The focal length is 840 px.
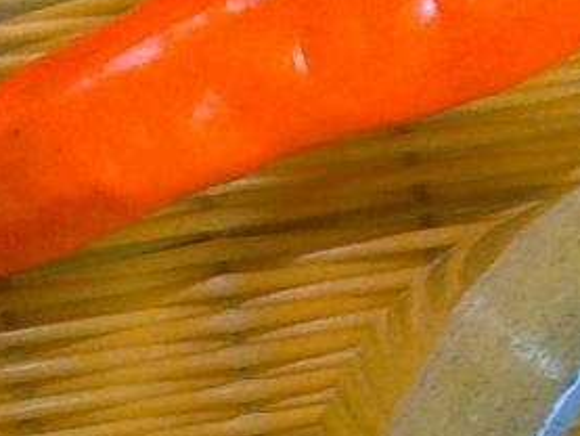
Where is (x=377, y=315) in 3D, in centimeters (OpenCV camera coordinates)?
(1.4, 1.6, 13.4)

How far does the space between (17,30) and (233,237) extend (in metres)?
0.048

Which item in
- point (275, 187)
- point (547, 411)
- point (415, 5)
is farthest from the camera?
point (275, 187)

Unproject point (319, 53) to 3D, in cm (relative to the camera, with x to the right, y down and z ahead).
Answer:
(0.4, -2.1, 11.0)

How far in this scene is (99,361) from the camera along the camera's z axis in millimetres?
130

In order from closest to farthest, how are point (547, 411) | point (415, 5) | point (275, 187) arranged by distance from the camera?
point (547, 411), point (415, 5), point (275, 187)

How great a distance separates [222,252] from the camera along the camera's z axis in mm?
134

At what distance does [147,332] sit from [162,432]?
1.6 cm

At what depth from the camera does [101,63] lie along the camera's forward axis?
0.110 meters

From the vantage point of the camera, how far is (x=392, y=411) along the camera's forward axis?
8.3cm

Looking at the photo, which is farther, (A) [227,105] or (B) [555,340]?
(A) [227,105]

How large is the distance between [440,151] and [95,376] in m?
0.067

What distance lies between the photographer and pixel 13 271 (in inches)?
4.71

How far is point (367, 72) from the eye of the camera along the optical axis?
0.366 feet

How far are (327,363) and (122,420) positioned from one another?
0.111 ft

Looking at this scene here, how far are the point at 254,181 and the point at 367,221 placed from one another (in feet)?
0.064

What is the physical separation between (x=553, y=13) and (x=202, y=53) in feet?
0.150

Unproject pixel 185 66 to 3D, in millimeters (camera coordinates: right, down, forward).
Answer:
(-13, -19, 110)

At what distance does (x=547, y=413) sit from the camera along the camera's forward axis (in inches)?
3.22

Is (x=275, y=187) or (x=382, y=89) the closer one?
(x=382, y=89)

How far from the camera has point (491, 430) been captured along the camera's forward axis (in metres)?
0.081

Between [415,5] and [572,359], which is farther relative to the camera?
[415,5]

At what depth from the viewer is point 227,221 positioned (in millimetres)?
135
